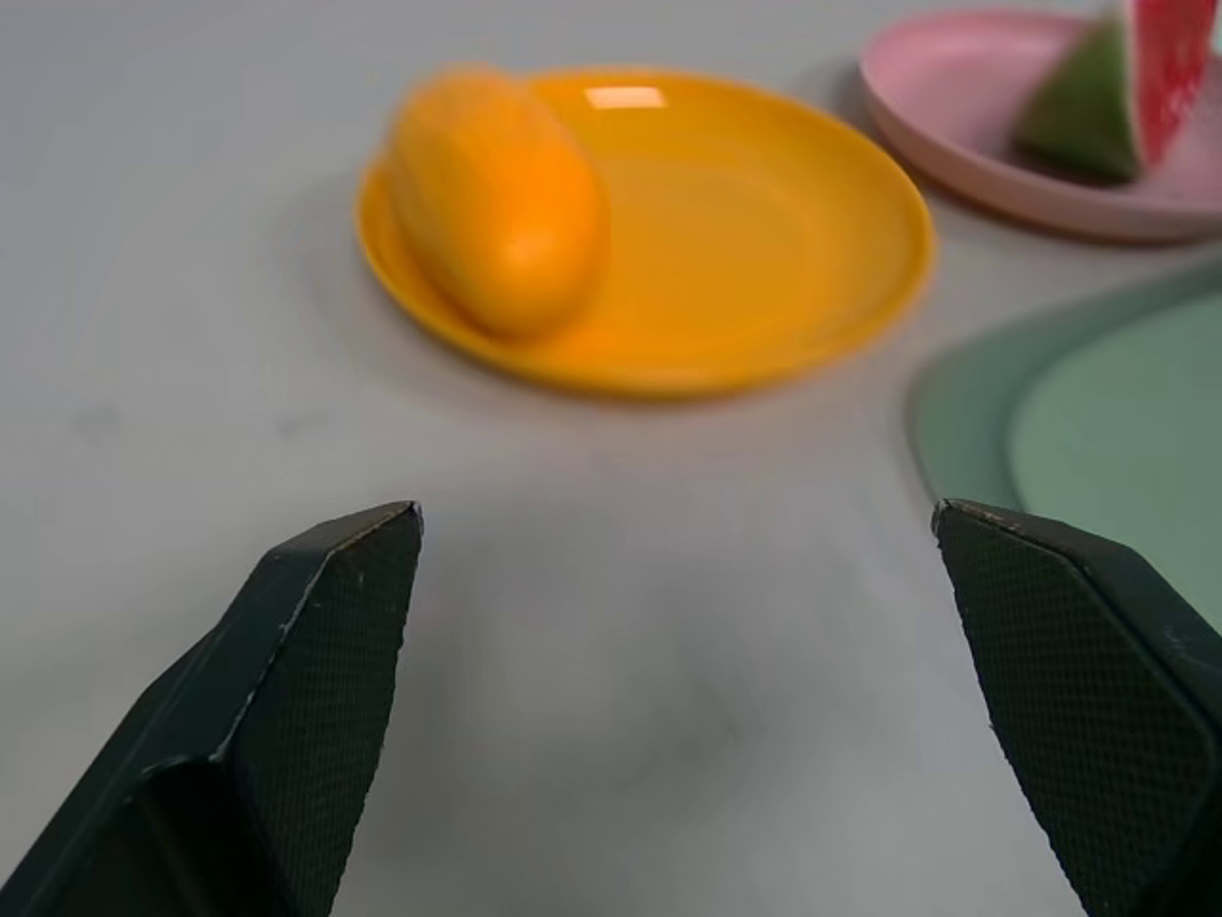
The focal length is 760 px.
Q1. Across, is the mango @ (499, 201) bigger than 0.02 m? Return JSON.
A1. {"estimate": true}

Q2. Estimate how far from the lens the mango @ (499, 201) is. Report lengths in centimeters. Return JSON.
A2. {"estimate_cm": 20.1}

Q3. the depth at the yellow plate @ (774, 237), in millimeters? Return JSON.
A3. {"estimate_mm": 279}

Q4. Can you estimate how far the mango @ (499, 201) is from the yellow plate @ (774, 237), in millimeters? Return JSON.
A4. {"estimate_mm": 120}

